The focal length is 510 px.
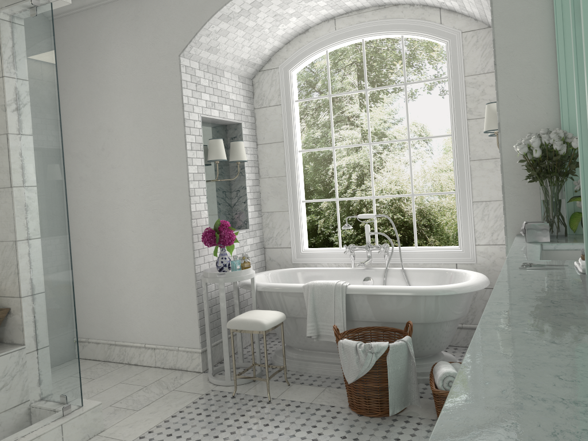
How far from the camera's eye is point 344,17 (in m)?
4.97

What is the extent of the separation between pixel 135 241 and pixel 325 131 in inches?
257

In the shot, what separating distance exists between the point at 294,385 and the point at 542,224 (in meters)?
2.24

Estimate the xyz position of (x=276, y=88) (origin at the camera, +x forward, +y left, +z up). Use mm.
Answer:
(5326, 183, 1155)

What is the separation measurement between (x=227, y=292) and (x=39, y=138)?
227 cm

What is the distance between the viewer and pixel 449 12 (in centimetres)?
453

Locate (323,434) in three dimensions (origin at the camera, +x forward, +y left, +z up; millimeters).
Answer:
(3152, -183, -1461)

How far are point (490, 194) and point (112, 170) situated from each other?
11.3 feet

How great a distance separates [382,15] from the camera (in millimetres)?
4800

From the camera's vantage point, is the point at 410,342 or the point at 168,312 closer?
the point at 410,342

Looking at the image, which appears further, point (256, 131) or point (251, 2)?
point (256, 131)

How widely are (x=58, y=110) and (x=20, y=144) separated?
1.21 ft

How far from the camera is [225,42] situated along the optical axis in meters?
4.62

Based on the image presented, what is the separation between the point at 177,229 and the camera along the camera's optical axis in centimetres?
447

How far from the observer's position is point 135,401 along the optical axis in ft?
12.7

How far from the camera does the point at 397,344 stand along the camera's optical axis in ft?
10.8

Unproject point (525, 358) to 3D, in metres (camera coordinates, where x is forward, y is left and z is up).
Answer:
(1.06, -0.48, -0.33)

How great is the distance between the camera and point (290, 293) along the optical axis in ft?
13.7

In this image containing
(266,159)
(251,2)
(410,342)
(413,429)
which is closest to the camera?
(413,429)

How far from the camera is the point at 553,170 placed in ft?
9.44

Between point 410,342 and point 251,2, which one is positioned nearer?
point 410,342

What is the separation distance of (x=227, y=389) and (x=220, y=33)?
9.79 ft

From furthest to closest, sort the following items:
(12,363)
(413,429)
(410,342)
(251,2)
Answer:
(251,2) > (410,342) > (413,429) > (12,363)
